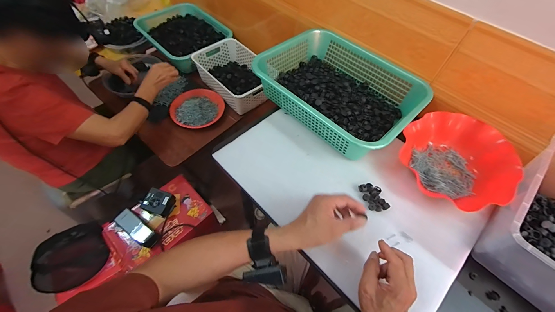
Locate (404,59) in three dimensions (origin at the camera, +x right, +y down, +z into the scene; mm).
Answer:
(318, -242, 612)

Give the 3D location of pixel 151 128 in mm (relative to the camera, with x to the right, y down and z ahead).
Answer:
(-476, -103, 920)

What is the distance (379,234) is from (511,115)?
0.414m

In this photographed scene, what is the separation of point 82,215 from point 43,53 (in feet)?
2.136

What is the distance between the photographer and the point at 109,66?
88.2 centimetres

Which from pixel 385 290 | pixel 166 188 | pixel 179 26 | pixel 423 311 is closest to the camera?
pixel 385 290

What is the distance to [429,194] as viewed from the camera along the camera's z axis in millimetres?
492

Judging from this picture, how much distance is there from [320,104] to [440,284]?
17.40 inches

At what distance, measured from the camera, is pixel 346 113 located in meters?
0.594

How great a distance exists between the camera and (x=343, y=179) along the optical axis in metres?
0.558

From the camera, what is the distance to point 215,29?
1102 mm

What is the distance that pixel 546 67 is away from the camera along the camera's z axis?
0.466m

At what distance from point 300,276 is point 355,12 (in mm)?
724

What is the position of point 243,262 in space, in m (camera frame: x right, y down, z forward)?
(-0.058, 0.181, 0.412)

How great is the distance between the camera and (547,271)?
1.315ft

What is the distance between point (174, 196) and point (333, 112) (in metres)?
0.599

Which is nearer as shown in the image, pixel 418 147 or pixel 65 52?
pixel 418 147

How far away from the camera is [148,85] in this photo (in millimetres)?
820

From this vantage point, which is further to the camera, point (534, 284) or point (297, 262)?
point (297, 262)

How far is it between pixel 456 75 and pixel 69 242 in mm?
1298

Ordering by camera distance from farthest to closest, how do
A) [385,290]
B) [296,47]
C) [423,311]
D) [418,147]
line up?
1. [296,47]
2. [418,147]
3. [423,311]
4. [385,290]

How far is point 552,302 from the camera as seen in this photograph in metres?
0.418

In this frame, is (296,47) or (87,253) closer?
(296,47)
